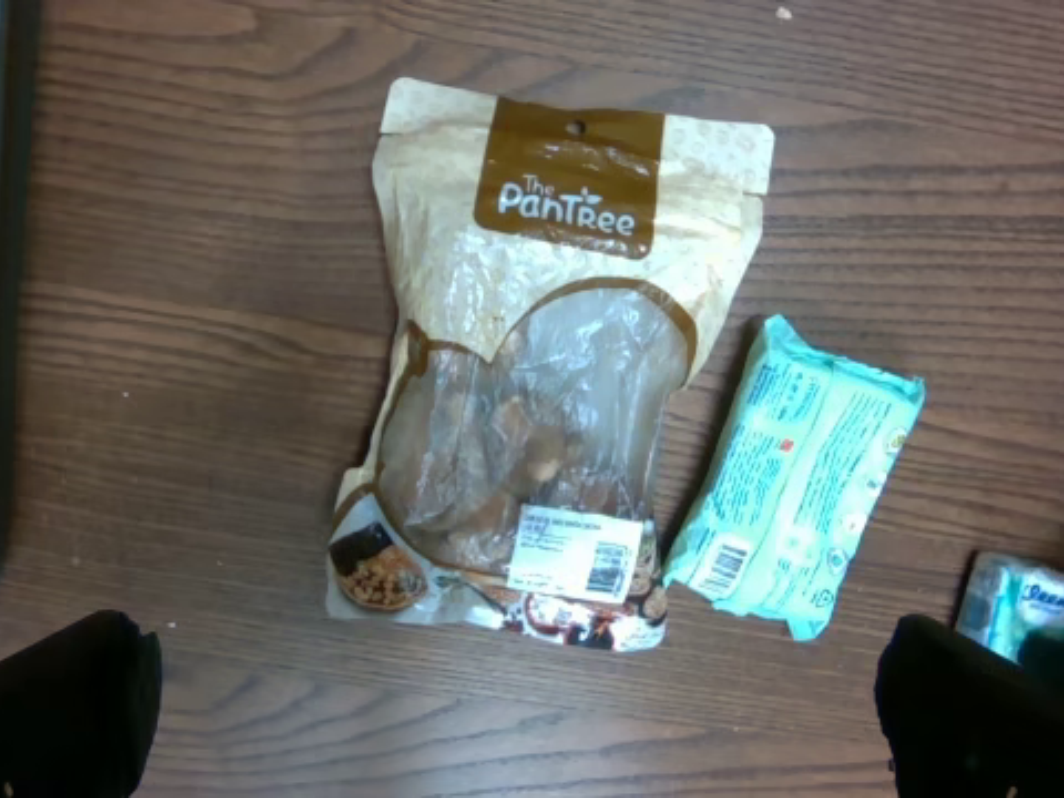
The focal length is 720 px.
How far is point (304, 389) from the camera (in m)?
0.314
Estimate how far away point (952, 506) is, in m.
0.329
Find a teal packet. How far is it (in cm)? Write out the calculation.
Position in the image: (825, 411)
Edge pixels: (734, 613), (845, 357)
Size in pixels = sqrt((845 - 734)**2 + (613 - 357)**2) = 279 px
Actual size ~ 11.8 cm
Depth = focal length * actual size / size in pixels = 720 * 11.8 / 279 = 30.5 cm
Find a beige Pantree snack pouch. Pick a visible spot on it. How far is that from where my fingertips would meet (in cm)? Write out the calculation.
Where the fingertips would meet: at (489, 655), depth ~ 9.5 cm
Beige Pantree snack pouch: at (573, 218), depth ~ 28.0 cm
Forward = object depth - fingertip depth = 28.0 - 9.5 = 18.5 cm
Right of the fingertips ~ 3.1 cm
Down from the fingertips ~ -10.5 cm
Distance = sqrt(forward**2 + right**2 + down**2) = sqrt(18.5**2 + 3.1**2 + (-10.5)**2) = 21.5 cm
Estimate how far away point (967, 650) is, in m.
0.079
